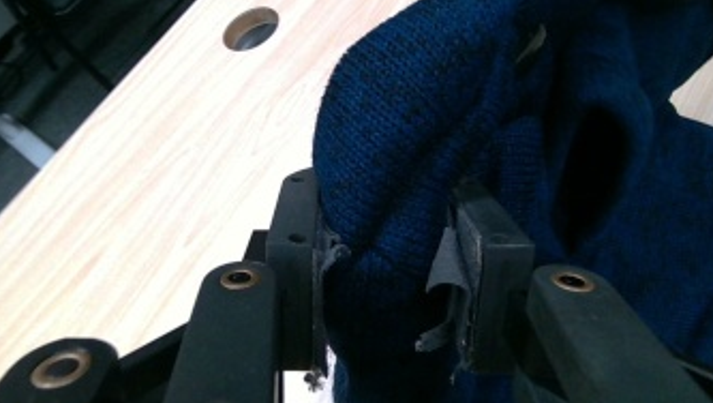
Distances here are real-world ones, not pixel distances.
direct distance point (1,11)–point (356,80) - 1.692 m
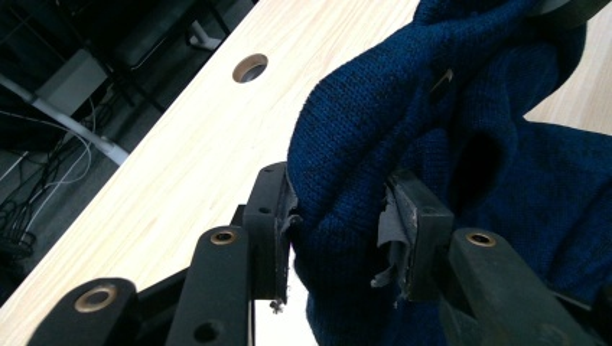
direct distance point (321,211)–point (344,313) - 0.035 m
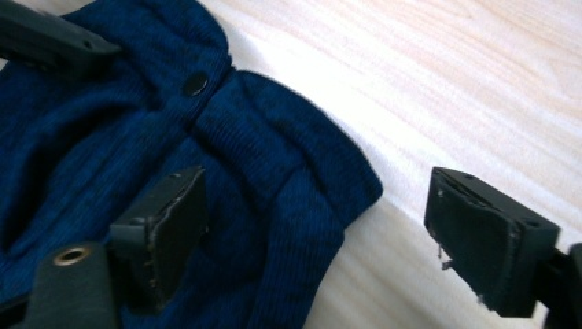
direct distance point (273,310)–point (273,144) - 0.051 m
